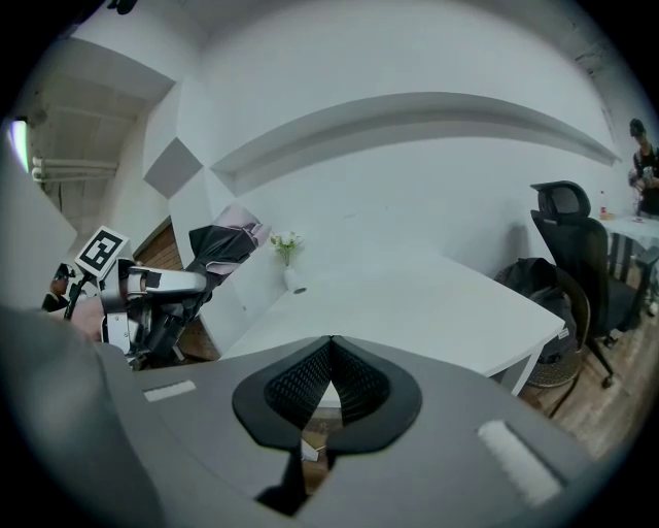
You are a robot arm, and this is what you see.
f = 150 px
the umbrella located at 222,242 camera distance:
22.2 cm.
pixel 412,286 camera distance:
48.3 cm.
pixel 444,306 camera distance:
33.1 cm.
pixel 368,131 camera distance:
59.4 cm.
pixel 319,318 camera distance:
45.4 cm.
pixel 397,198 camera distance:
64.4 cm.
